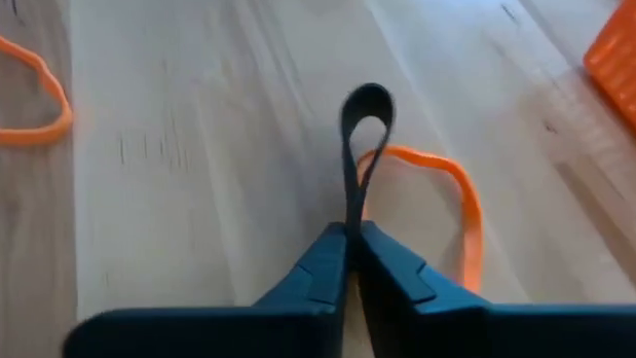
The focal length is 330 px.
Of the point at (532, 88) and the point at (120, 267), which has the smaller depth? the point at (120, 267)
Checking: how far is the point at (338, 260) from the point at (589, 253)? 0.105 metres
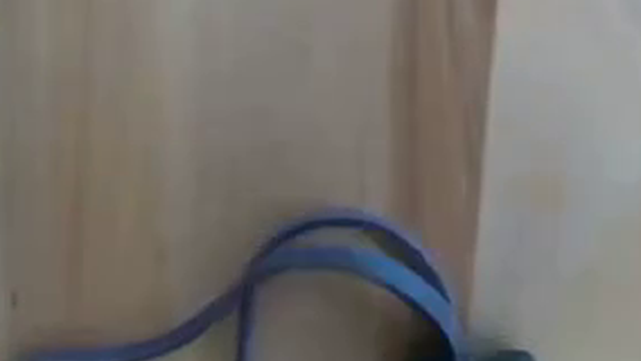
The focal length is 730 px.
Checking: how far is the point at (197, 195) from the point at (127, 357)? 0.026 metres
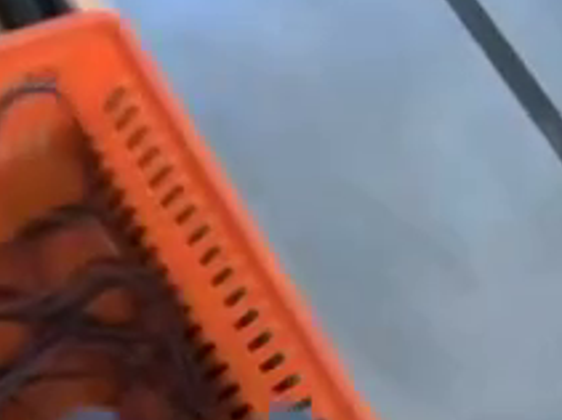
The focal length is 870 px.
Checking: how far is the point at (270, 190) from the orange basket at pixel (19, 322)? 1.171 metres
